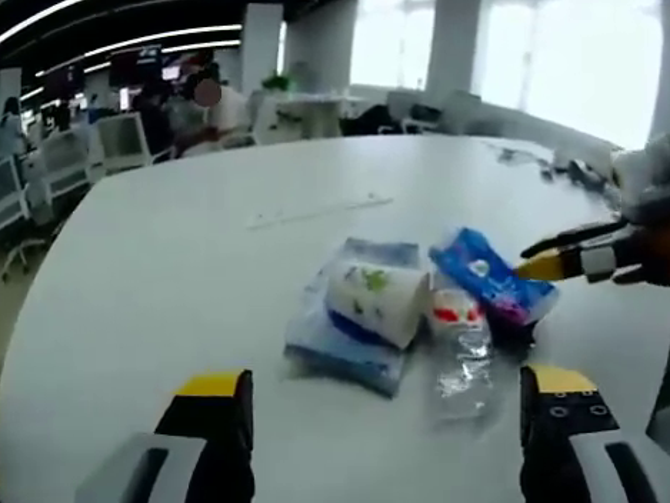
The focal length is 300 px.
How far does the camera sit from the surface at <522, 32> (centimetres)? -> 173.4cm.
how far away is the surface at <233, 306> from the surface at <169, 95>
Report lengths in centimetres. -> 224.2cm.
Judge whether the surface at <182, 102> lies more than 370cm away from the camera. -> No.
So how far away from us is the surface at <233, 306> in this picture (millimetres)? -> 332mm.
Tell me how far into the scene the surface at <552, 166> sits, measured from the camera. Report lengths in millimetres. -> 1003mm.
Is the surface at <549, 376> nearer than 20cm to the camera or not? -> Yes.
